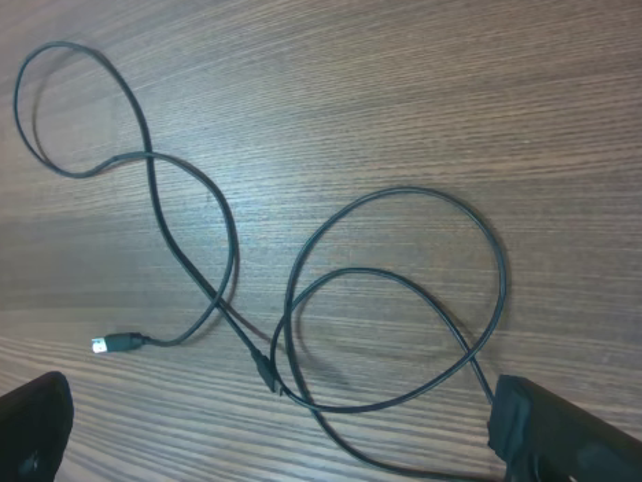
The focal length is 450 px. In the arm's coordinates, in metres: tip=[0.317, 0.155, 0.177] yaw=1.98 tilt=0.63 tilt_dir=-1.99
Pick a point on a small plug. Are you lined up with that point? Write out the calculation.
Small plug: at (122, 342)
Spot straight below the gripper: (428, 301)
Error right in the picture ≈ -0.247 m
Error up in the picture ≈ -0.050 m
Picture right, in the arm's axes = (cos(yaw), sin(yaw)) = (cos(1.98), sin(1.98)) = (-0.398, 0.917)
Picture up, in the arm's axes = (-sin(yaw), cos(yaw)) = (-0.917, -0.398)
Move = error right × picture right + error up × picture up = -0.247 × (-0.398, 0.917) + (-0.050) × (-0.917, -0.398) = (0.144, -0.207) m
Target = tip + move = (0.317, 0.155) + (0.144, -0.207) = (0.461, -0.052) m
Distance to move = √(0.144² + (-0.207)²) = 0.252 m
Lined up (within 0.02 m)? 0.252 ≥ 0.02, so no
